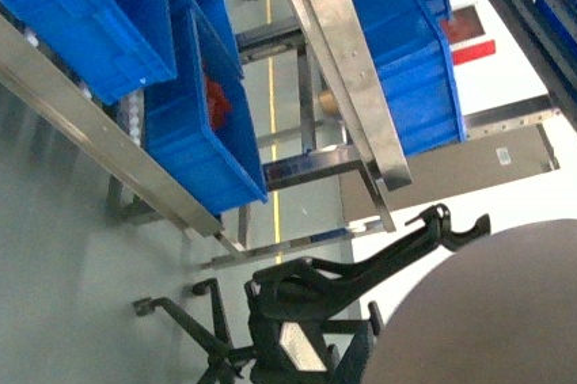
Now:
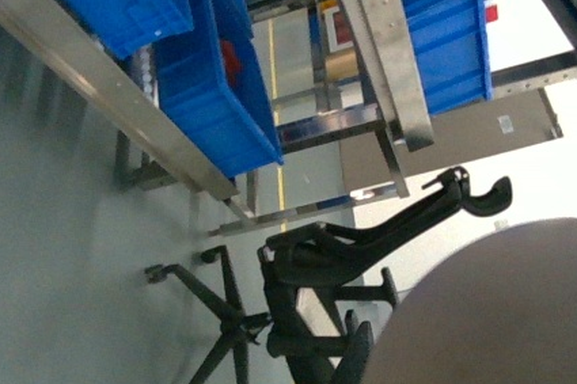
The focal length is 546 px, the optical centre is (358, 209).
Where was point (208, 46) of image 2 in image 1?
[193, 91]
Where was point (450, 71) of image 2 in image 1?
[425, 114]
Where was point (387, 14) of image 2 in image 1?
[357, 64]
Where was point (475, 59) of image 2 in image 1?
[448, 103]
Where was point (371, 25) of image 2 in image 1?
[342, 74]
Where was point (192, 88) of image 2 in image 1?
[175, 132]
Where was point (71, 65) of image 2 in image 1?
[59, 111]
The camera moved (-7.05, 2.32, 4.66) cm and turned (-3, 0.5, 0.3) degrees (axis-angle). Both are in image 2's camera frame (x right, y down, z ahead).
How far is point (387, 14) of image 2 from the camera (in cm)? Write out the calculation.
Match in image 1: (357, 64)
Lens distortion: small
Without the rotation = (357, 64) rotated by (3, -0.5, -0.3) degrees = (351, 33)
Shift in x = 351 - 387 = -36 px
Pixels from centre = 351 - 358 = -7 px
Depth = (focal length · move right - pixels from centre · move ahead) / shift = (546 · (-7.05) - (-7) · 4.66) / (-36) = (-3849.3 - (-32.62)) / (-36) = -3816.68 / (-36) = 106.0 cm
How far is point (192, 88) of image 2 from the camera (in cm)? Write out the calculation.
Match in image 1: (175, 132)
Lens distortion: small
Without the rotation = (175, 132) rotated by (3, -0.5, -0.3) degrees = (168, 103)
Shift in x = 168 - 192 = -24 px
Pixels from centre = 168 - 358 = -190 px
Depth = (focal length · move right - pixels from centre · move ahead) / shift = (546 · (-7.05) - (-190) · 4.66) / (-24) = (-3849.3 - (-885.4)) / (-24) = -2963.9 / (-24) = 123.5 cm
